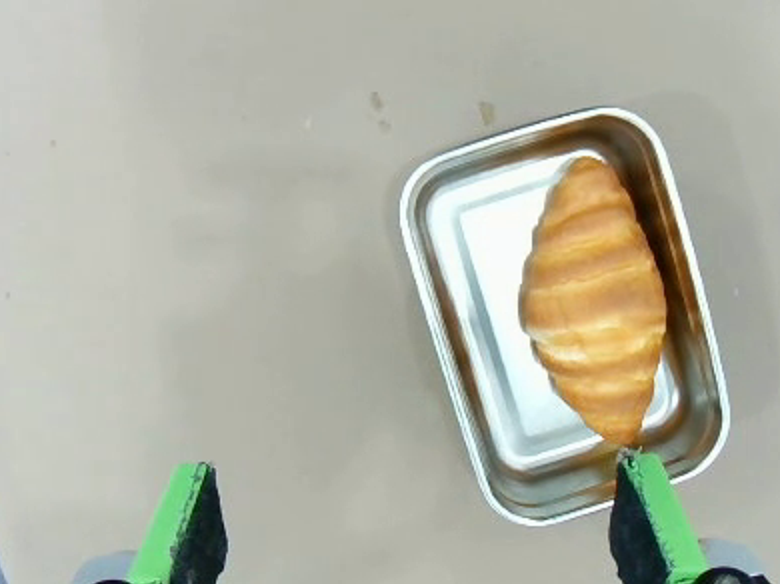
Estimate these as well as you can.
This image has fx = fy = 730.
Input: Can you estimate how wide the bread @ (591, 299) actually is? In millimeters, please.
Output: Roughly 70 mm.
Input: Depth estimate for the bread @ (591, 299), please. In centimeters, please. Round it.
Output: It's roughly 33 cm from the lens.
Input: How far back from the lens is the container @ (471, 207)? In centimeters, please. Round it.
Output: It's about 37 cm away.
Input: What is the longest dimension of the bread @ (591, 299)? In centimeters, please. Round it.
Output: Around 14 cm, longest side.
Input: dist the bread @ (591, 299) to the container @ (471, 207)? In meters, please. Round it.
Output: Just about 0.08 m.
